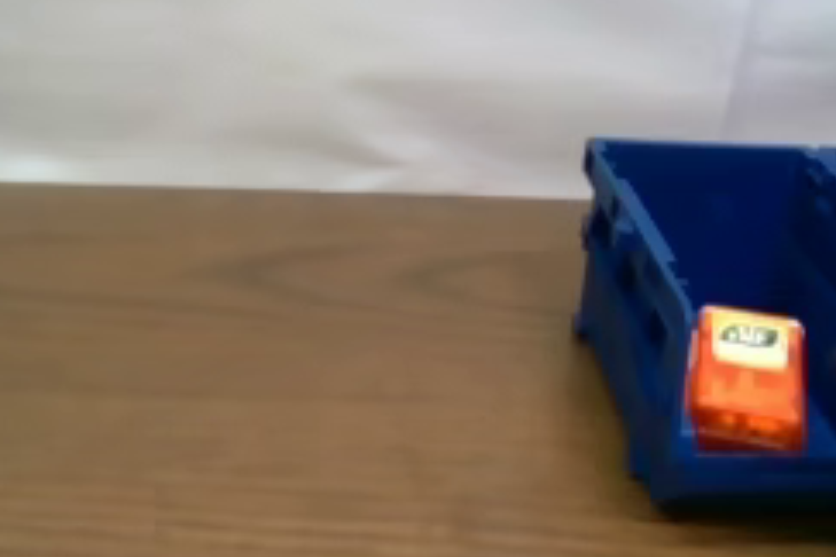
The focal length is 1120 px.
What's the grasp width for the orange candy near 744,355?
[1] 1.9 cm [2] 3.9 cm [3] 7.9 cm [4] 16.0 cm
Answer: 2
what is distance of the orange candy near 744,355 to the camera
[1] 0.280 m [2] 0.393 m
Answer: 2
